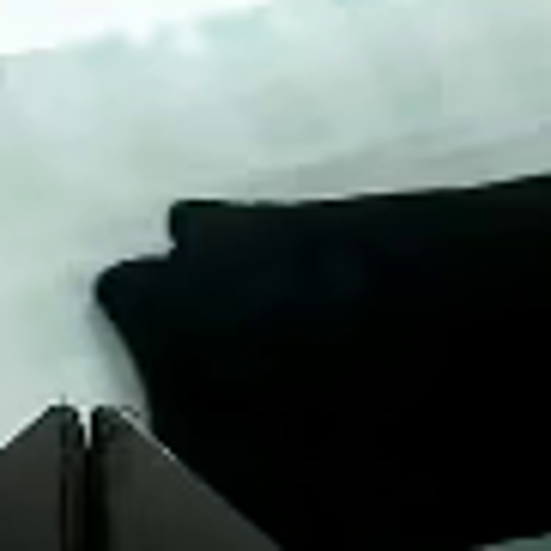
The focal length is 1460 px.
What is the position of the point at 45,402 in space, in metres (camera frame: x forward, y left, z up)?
(0.650, 0.103, -0.057)

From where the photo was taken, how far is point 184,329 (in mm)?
669

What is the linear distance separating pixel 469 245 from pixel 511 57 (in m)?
0.187

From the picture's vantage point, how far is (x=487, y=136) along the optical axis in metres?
0.797

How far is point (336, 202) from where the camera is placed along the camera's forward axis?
724mm

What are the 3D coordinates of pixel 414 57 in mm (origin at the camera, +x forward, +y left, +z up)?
(808, -76, 120)

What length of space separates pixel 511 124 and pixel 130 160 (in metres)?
0.217

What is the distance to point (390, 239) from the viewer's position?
695 millimetres

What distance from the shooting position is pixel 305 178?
2.457ft

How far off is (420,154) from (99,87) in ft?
0.568

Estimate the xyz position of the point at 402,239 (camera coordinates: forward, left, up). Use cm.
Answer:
(69.3, -5.9, 1.7)

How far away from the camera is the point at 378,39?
2.646ft

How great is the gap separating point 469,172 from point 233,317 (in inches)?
7.04

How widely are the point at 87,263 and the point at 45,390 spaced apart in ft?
0.230

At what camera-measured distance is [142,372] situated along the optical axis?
0.666 metres

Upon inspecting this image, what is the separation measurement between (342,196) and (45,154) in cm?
15.3

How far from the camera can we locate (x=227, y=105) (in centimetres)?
75.6

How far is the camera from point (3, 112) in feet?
2.343
